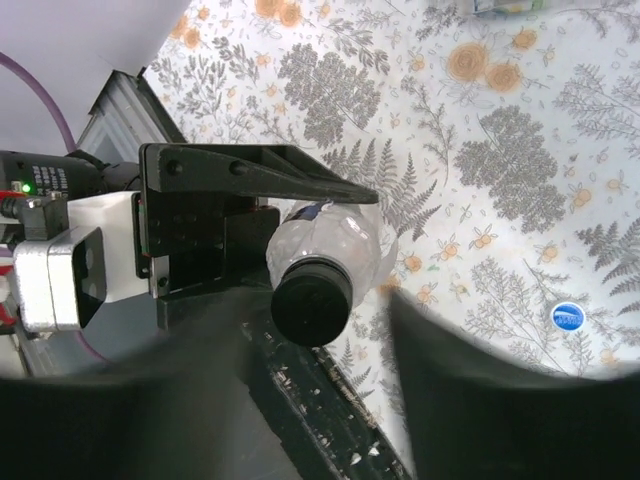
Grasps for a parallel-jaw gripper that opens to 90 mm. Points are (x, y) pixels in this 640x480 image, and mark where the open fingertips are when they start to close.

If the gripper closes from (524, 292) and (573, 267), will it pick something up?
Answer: No

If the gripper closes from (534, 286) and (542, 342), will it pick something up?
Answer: No

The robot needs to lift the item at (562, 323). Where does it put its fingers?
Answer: [[542, 324], [595, 304]]

